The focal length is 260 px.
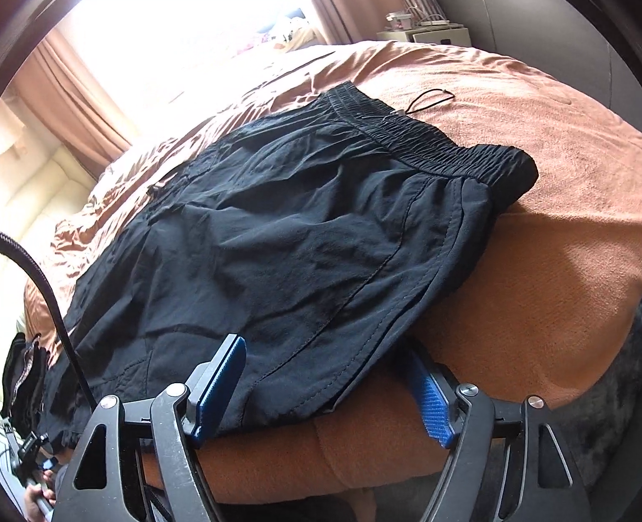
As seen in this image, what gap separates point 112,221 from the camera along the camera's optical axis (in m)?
0.63

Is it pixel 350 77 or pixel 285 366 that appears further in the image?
pixel 350 77

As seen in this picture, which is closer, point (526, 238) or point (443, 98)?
point (526, 238)

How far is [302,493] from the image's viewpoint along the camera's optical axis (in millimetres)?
104

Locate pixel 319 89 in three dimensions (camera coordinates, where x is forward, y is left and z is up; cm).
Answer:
(44.3, 0.4, 33.6)

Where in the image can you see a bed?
(552,129)

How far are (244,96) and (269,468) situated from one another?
0.86 m

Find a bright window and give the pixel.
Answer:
(178, 37)

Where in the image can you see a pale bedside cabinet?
[431, 35]

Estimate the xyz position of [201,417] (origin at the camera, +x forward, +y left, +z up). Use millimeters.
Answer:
(64, 36, -46)

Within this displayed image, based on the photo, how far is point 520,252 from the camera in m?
0.12

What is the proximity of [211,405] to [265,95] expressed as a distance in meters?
0.64

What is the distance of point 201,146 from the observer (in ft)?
1.74

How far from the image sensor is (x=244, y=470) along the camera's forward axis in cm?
10.7

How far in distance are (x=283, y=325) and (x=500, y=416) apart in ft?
0.33

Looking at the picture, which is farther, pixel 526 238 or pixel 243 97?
pixel 243 97

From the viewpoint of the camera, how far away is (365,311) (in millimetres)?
110

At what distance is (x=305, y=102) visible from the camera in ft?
1.40

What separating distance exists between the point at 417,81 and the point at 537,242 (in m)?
0.33

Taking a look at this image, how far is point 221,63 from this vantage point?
1.24m
